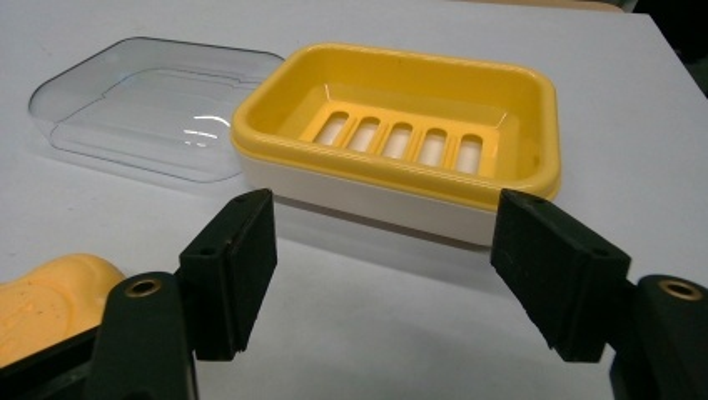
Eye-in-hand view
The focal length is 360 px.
Along the viewing direction, how far away is the dish at pixel (x=376, y=179) in m?
Answer: Approx. 0.129 m.
Would the lid at pixel (x=142, y=107) be farther from the viewpoint than the soap at pixel (x=42, y=300)?
Answer: Yes.
What distance separates the spot at pixel (x=632, y=255) from the camera in m?
Answer: Approx. 0.143 m.
The spot at pixel (x=414, y=332) is how far from the camera in m?
Answer: Approx. 0.123 m.
From where the camera is, is the spot at pixel (x=301, y=40) the more distant one compared to the spot at pixel (x=37, y=204)?
Answer: Yes.
i need the depth for the spot at pixel (x=229, y=115)
Give it in m.
Answer: Approx. 0.216 m.
How much distance separates the camera from the spot at pixel (x=271, y=44) in m?
Answer: Approx. 0.283 m.
